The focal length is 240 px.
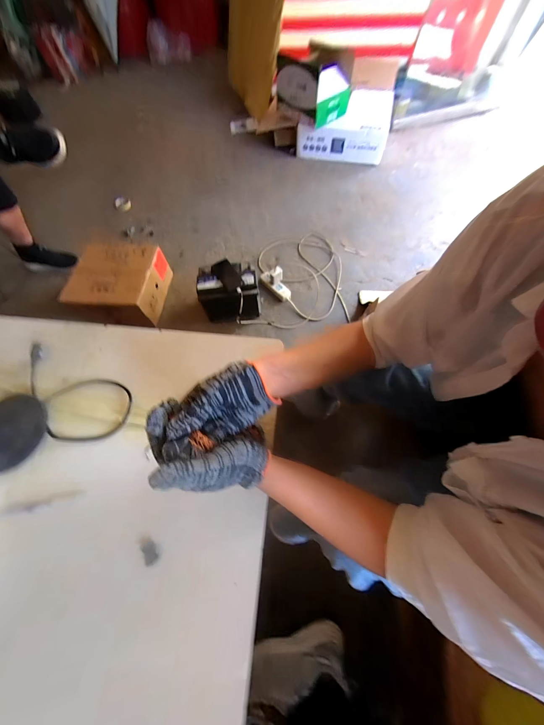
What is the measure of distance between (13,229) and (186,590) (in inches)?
57.97

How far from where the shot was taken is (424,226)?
123.7cm

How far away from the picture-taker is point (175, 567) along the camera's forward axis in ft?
1.249

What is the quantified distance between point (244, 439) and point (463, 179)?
1.972m

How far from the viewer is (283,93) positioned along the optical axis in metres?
1.382

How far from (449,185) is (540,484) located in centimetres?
185.2

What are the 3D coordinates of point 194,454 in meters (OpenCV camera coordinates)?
(-0.083, 0.098, 0.259)

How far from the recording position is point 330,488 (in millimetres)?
294

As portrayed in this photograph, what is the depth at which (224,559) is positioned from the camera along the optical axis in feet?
1.312

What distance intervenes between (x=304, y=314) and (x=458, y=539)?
912mm

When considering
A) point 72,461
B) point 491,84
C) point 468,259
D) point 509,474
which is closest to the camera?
point 509,474

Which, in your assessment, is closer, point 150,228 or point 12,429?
point 12,429

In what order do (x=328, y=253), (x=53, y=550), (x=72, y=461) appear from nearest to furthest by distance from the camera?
(x=53, y=550) < (x=72, y=461) < (x=328, y=253)

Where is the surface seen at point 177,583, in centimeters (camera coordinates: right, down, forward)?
(-14.5, 33.9, 37.1)

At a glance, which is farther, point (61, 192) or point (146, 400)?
point (61, 192)

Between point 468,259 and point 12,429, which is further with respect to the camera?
point 12,429

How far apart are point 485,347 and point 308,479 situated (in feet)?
0.772

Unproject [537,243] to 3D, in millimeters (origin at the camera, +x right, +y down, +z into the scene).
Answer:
(204, -91, 186)

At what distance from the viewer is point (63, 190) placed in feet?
5.000

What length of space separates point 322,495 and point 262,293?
36.99 inches

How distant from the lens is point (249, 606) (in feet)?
1.205

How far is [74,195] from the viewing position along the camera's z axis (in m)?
1.562

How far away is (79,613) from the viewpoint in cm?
34.3
